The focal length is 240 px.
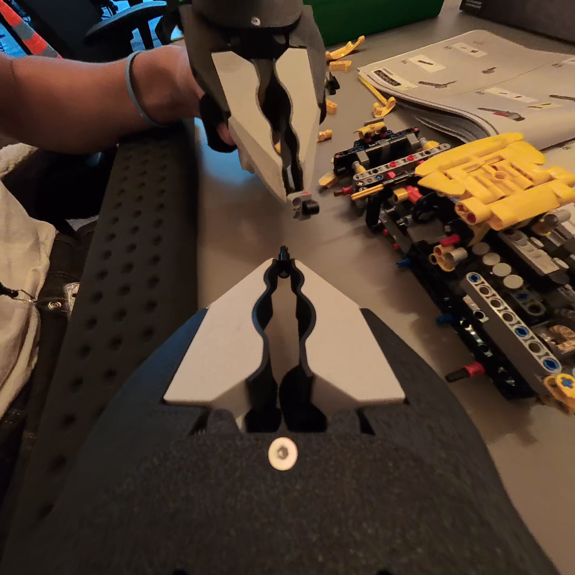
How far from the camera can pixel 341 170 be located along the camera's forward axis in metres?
0.228

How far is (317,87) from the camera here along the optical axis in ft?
0.541

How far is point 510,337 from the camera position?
0.385ft

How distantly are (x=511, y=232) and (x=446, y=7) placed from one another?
1.761 ft

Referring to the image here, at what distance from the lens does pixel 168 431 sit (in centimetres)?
5.7

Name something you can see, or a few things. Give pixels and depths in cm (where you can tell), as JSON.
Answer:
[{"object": "instruction booklet", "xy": [482, 84], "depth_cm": 27.3}, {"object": "connector", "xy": [299, 205], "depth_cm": 14.8}, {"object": "green bin", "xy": [373, 15], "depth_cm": 38.1}, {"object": "black perforated board", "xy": [124, 280], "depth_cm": 19.1}, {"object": "small black pin", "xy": [283, 254]}]

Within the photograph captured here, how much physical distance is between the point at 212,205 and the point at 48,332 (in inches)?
7.95

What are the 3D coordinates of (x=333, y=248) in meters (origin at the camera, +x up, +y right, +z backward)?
(0.033, 0.039, -0.204)

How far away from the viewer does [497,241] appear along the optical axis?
145 millimetres

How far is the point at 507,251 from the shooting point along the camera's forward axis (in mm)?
143

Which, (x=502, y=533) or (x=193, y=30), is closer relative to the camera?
(x=502, y=533)

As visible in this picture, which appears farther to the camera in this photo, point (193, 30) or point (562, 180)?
point (193, 30)

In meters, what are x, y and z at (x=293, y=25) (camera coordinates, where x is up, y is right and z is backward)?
(0.175, 0.004, -0.162)

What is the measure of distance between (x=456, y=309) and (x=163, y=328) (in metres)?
0.191

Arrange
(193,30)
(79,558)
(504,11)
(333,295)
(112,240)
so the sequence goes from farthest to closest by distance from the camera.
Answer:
(504,11), (112,240), (193,30), (333,295), (79,558)

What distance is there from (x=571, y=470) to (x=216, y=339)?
18.2 centimetres

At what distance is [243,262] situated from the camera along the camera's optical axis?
21.0 centimetres

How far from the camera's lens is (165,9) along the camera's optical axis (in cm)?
63.5
